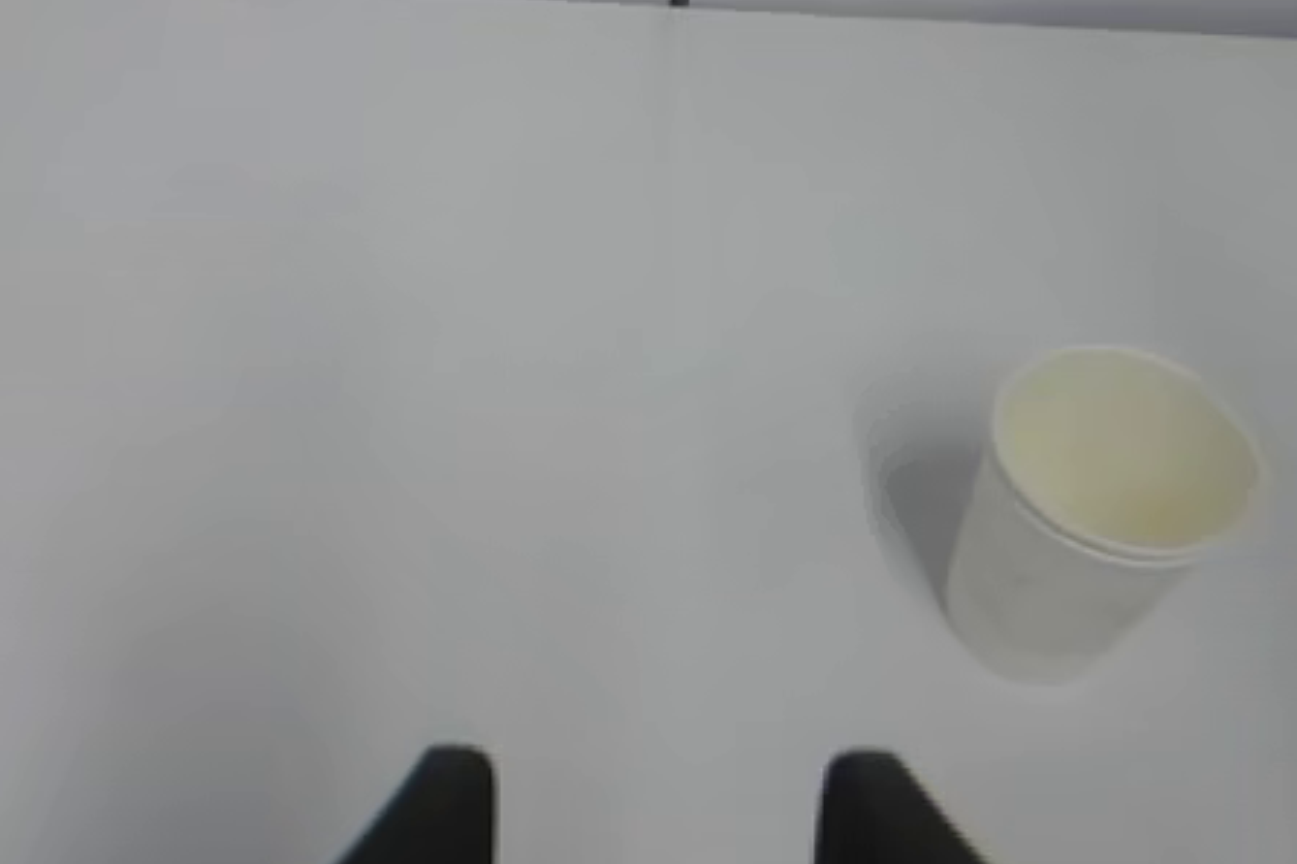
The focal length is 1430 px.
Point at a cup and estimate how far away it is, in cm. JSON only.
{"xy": [1118, 472], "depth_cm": 41.6}
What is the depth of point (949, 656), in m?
0.435
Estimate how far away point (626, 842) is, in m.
0.385
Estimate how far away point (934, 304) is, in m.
0.534
